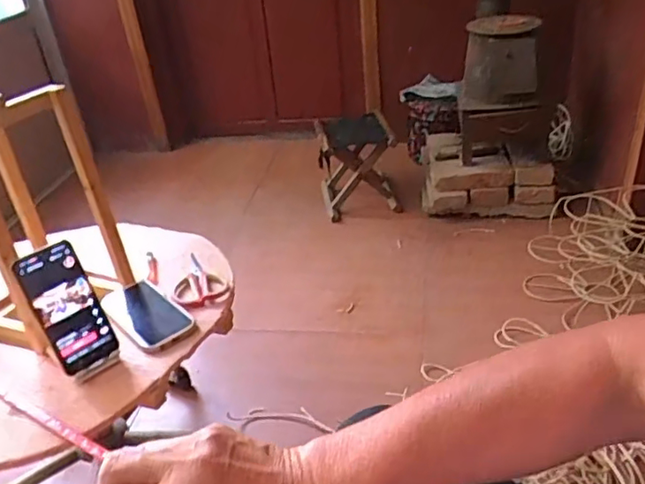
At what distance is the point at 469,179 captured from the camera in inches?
65.41

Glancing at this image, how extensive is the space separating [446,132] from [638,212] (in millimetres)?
755

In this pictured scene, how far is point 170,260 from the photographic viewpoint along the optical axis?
39.46 inches

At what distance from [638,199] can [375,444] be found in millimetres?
1194

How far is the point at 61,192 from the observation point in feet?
4.335

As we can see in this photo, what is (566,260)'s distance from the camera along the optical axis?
136.3cm

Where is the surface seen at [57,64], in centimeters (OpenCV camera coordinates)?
(-95.6, -64.0, 213.1)

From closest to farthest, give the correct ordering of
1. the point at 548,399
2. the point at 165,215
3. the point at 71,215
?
the point at 548,399 < the point at 71,215 < the point at 165,215

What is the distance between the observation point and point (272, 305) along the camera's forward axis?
1.457m

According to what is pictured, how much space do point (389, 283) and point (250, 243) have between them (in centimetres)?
41.0

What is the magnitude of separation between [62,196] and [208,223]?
0.706 metres

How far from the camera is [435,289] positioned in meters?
1.475

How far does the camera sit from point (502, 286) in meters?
1.455

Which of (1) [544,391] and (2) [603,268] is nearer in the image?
(1) [544,391]

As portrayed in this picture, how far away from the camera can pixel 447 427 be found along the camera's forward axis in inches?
15.76

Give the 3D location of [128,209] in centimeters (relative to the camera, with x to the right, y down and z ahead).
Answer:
(-63.5, -10.6, 193.3)

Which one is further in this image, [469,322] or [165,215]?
[165,215]

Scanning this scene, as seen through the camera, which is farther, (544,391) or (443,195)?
(443,195)

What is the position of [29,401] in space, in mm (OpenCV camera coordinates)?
(-366, 199, 738)

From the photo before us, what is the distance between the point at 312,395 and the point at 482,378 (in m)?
0.827

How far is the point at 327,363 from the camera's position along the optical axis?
1299mm

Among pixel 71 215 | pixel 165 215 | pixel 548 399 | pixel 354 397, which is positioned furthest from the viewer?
pixel 165 215

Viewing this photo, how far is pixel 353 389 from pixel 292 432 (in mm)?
151
